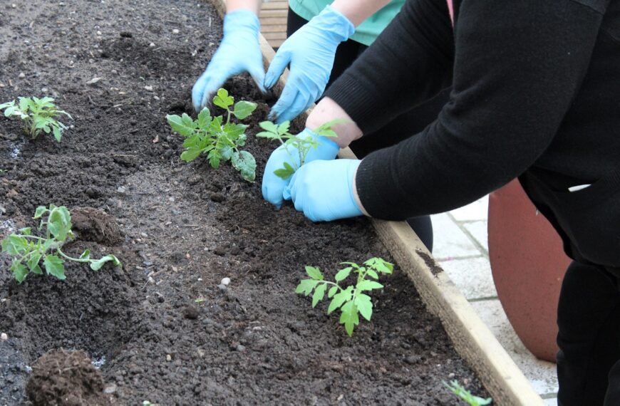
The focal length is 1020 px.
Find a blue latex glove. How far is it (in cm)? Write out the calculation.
Location: (306, 63)
Opposite edges: (272, 120), (336, 11)
Size in the image = √((336 - 272)² + (120 - 11)²) = 126 px
Real size ≈ 22.8 cm
Depth = focal length × real size / size in the image = 1020 × 22.8 / 126 = 184.6 cm
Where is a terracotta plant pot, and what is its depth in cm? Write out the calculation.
Location: (527, 268)
Opposite edges: (508, 184), (545, 359)
Size in the image = √((545 - 508)² + (359 - 184)²) = 179 px
Real size ≈ 34.6 cm
Depth = focal length × real size / size in the image = 1020 × 34.6 / 179 = 197.2 cm
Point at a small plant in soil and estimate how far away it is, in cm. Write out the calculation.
Location: (349, 293)
Opposite edges: (297, 293), (391, 272)
Size in the image = √((391 - 297)² + (293 - 272)²) = 96 px
Real size ≈ 13.3 cm
Depth = focal length × real size / size in the image = 1020 × 13.3 / 96 = 141.3 cm
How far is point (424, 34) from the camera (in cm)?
160.0
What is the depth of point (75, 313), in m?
1.441
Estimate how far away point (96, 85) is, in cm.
192.9
